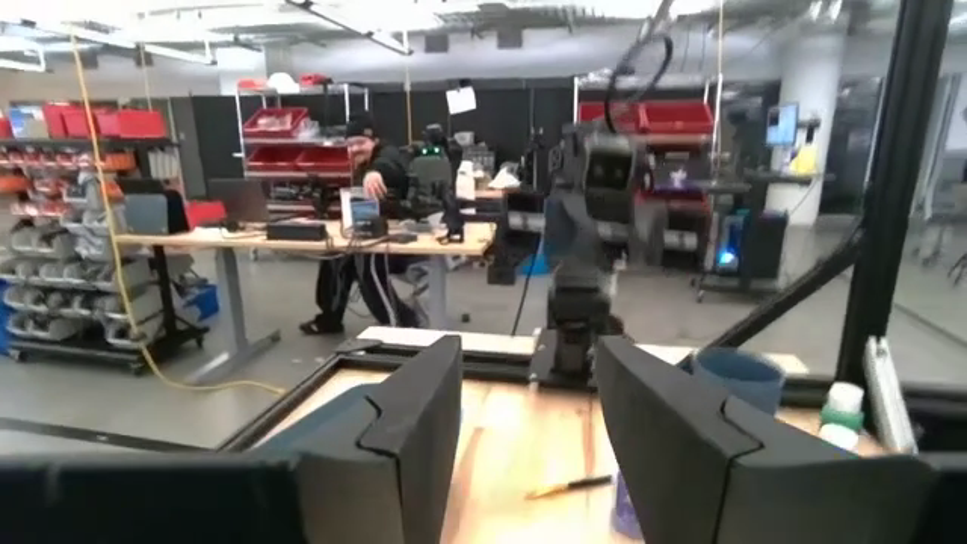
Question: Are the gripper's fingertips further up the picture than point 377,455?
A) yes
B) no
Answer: A)

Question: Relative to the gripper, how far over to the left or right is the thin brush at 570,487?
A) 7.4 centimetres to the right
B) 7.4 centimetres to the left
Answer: A)

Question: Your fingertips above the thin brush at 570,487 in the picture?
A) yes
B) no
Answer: A)

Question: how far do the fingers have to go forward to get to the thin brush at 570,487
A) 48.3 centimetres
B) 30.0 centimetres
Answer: B)

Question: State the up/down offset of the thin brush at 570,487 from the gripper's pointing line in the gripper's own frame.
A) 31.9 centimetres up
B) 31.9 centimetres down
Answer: B)

